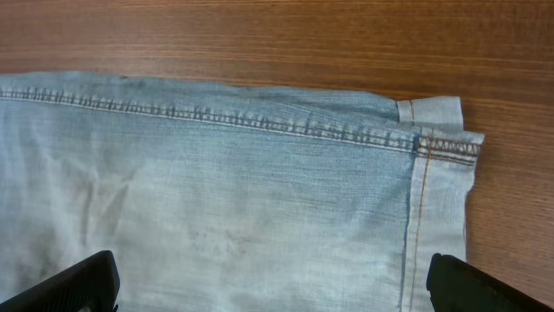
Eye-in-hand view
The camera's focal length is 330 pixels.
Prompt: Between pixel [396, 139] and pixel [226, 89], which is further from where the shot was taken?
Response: pixel [226, 89]

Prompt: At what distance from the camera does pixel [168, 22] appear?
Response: 25.3 centimetres

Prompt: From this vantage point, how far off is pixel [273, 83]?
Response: 23.0 centimetres

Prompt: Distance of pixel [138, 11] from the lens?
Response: 26.0 centimetres

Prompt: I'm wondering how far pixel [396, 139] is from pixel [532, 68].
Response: 8.8 centimetres

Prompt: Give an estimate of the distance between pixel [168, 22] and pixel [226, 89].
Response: 7.5 centimetres

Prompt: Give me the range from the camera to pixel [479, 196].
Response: 19.5 centimetres

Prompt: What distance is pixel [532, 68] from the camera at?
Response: 18.9 centimetres

